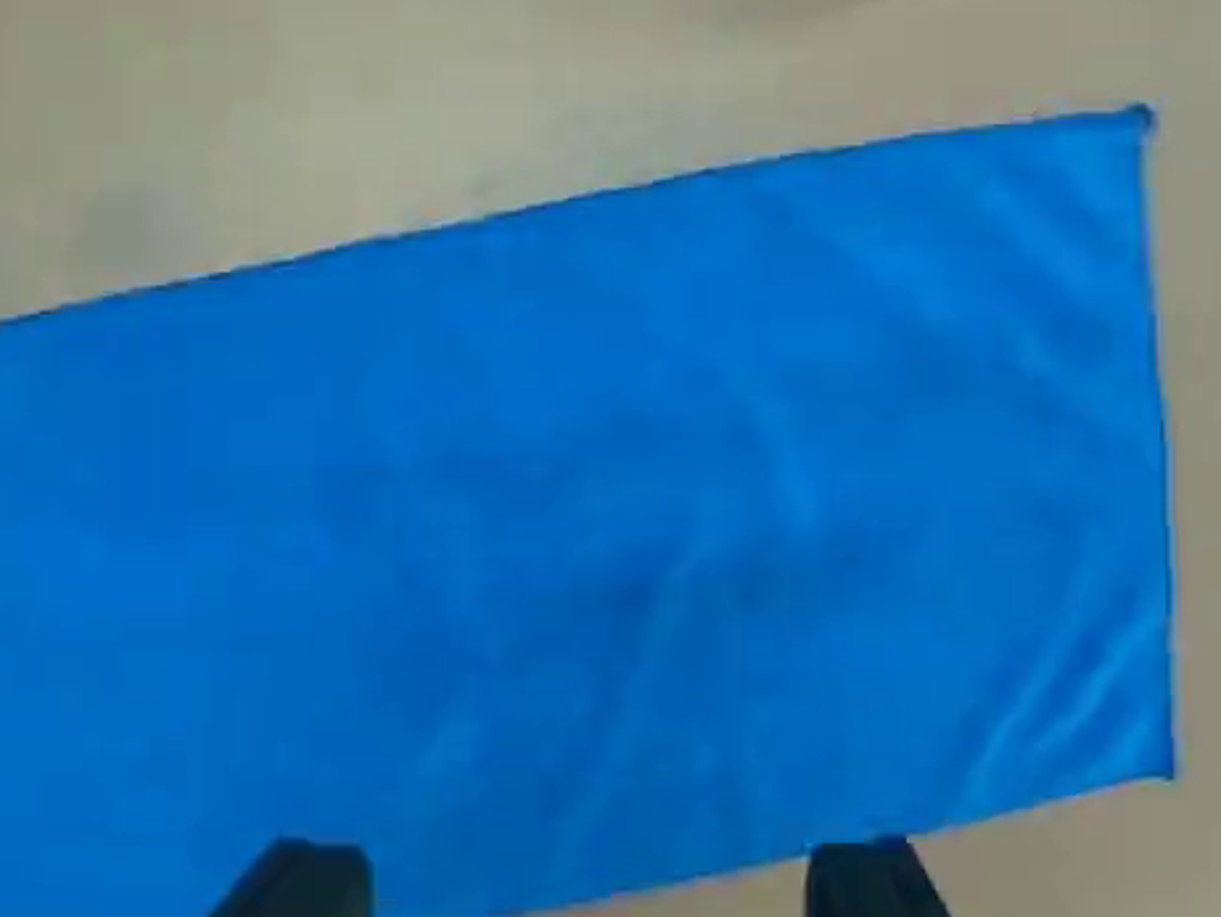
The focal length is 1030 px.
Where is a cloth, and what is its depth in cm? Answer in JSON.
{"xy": [667, 532], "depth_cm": 49.0}
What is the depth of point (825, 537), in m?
0.497
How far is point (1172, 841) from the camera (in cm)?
55.7
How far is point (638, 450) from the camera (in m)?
0.479
